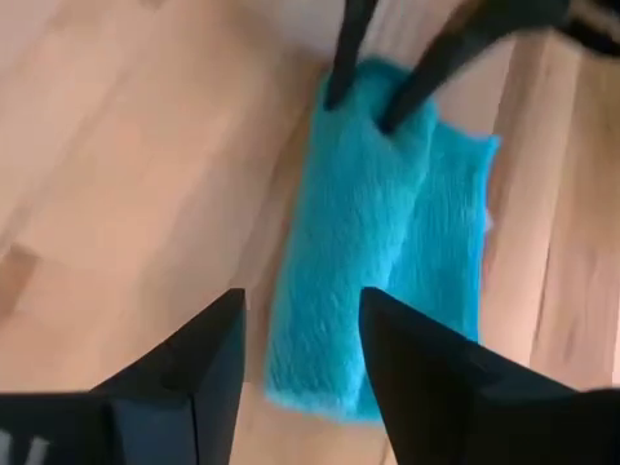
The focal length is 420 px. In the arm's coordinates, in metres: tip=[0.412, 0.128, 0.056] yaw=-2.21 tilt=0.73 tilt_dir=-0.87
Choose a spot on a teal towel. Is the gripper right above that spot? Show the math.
Teal towel: at (388, 225)
Going straight down, the gripper lands at: (256, 333)
Offset right in the image ≈ 0.057 m
Offset up in the image ≈ 0.046 m
Image right, in the arm's axes = (cos(yaw), sin(yaw)) = (cos(-2.21), sin(-2.21)) = (-0.597, -0.803)
Image up, in the arm's axes = (-sin(yaw), cos(yaw)) = (0.803, -0.597)
Move = offset right × image right + offset up × image up = 0.057 × (-0.597, -0.803) + 0.046 × (0.803, -0.597) = (0.003, -0.073) m
Target = tip + move = (0.412, 0.128) + (0.003, -0.073) = (0.415, 0.055) m
Distance to move = √(0.003² + (-0.073)²) = 0.073 m
Lined up (within 0.02 m)? 0.073 ≥ 0.02, so no
